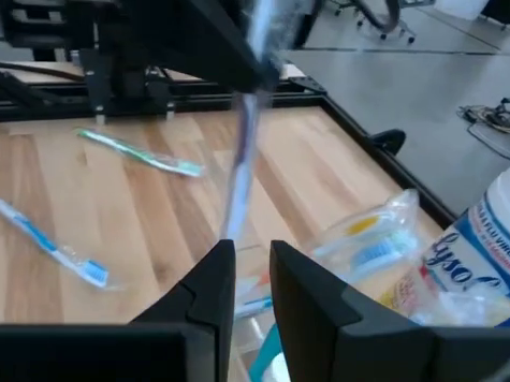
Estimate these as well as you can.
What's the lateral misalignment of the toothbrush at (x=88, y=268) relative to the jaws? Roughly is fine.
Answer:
13 centimetres to the left, more or less.
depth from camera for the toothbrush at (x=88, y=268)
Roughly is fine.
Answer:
Estimated at 33 centimetres.
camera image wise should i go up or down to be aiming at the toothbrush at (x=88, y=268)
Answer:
Down in the wrist-cam view.
